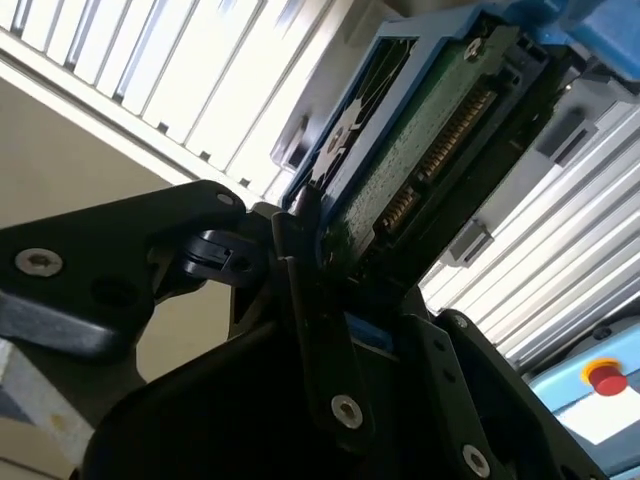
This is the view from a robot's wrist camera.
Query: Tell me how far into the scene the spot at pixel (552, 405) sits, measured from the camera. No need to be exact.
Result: 41 centimeters
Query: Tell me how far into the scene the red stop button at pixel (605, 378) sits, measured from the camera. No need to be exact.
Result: 37 centimeters
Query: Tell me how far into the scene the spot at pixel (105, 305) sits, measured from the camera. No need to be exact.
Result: 7 centimeters
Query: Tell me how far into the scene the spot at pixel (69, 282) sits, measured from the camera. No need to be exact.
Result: 7 centimeters
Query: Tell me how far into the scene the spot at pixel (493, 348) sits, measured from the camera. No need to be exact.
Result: 11 centimeters
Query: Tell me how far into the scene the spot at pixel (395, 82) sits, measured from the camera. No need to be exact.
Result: 13 centimeters
